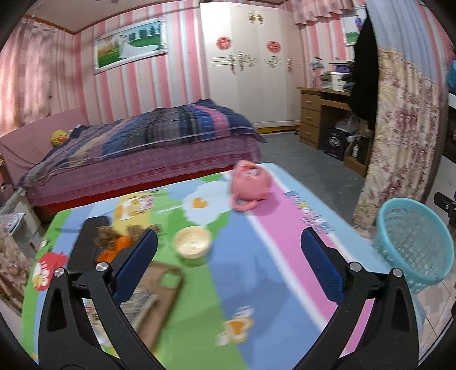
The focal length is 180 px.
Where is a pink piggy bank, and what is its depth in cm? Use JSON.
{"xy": [251, 185], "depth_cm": 33.1}
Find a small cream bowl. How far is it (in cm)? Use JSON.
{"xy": [193, 242], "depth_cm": 26.9}
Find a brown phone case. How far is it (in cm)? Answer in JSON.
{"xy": [160, 296], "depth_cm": 19.0}
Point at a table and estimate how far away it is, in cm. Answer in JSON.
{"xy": [256, 285], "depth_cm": 20.5}
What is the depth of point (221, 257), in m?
0.251
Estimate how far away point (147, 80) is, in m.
2.304
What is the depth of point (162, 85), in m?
2.422
